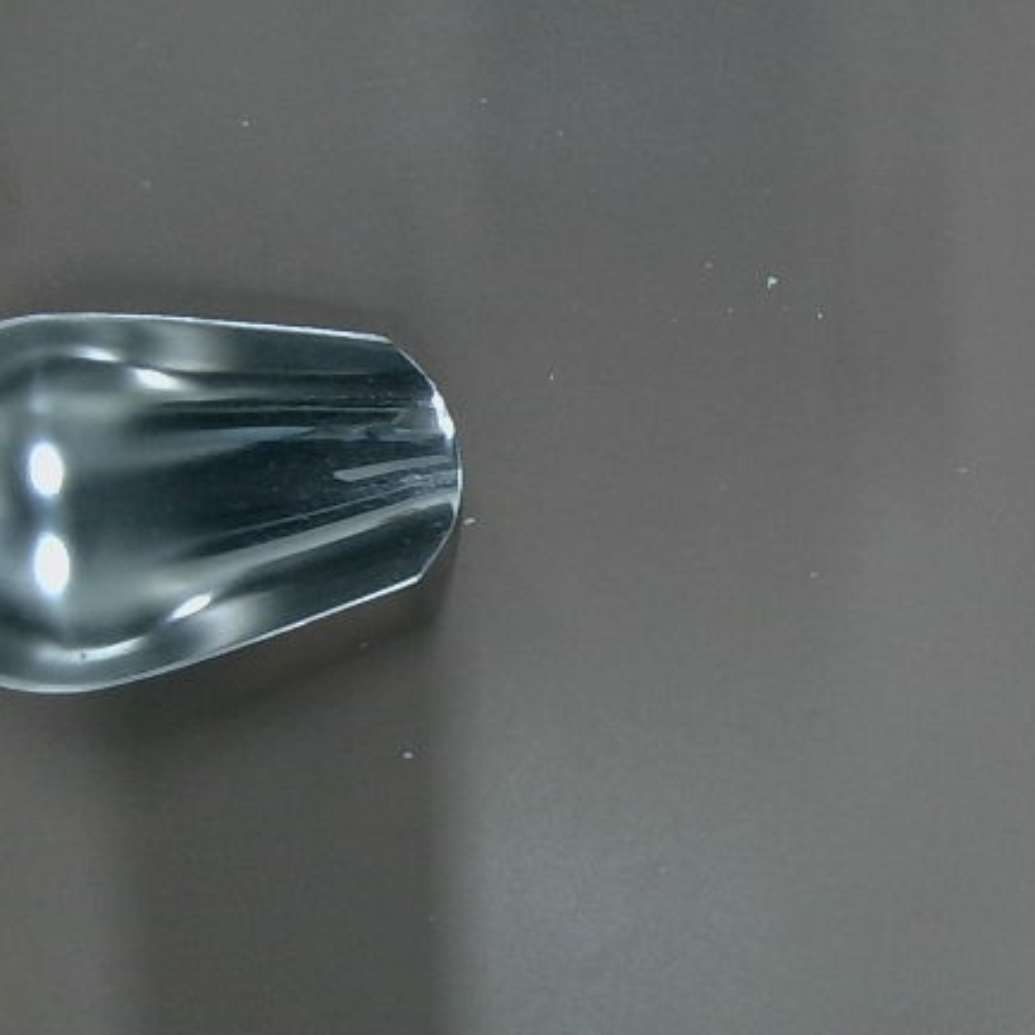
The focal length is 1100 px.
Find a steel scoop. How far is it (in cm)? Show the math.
Location: (122, 499)
Opposite edges: (168, 318), (168, 668)
Apparent size = 668 - 318 = 350 px
True size ≈ 9.3 cm
Distance from the camera = focal length × true size / apparent size = 1100 × 9.3 / 350 = 29.2 cm
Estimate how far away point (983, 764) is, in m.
0.33
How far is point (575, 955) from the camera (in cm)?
32.8
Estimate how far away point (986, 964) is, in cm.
33.1
